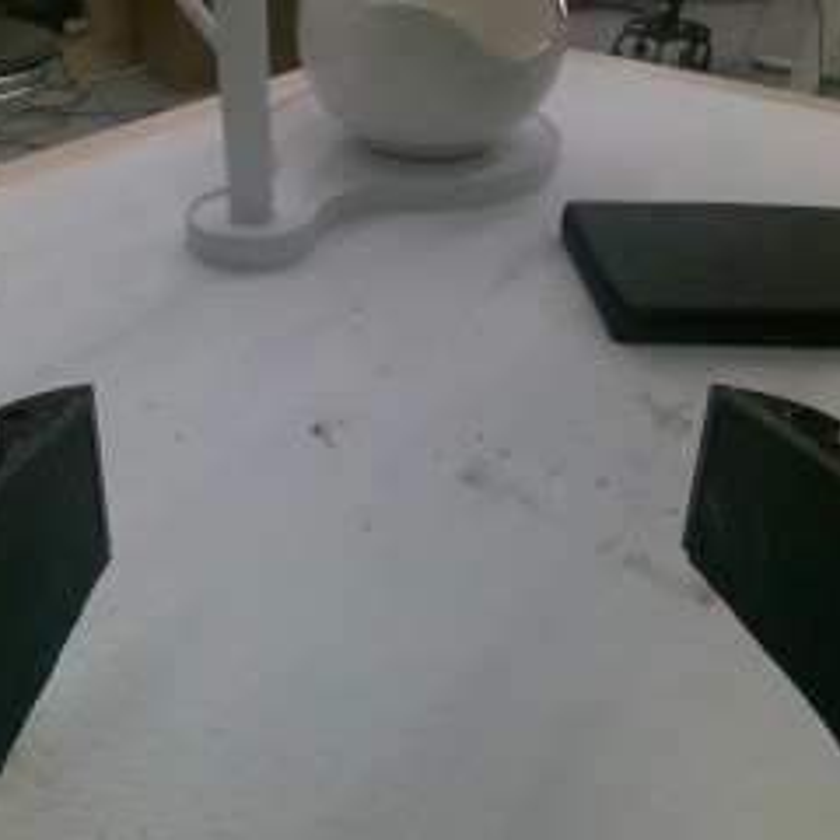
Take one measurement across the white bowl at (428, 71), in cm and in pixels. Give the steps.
True span ≈ 11.9 cm
Opposite edges: (309, 78), (554, 78)
Span in the image = 554 - 309 = 245 px
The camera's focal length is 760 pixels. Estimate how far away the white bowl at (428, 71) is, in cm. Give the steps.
Distance = focal length * true span / span in the image = 760 * 11.9 / 245 = 36.9 cm
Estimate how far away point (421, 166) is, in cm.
38.4
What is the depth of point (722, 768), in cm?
16.3
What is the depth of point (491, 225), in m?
0.37
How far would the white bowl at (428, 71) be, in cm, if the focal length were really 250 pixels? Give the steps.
Distance = focal length * true span / span in the image = 250 * 11.9 / 245 = 12.1 cm
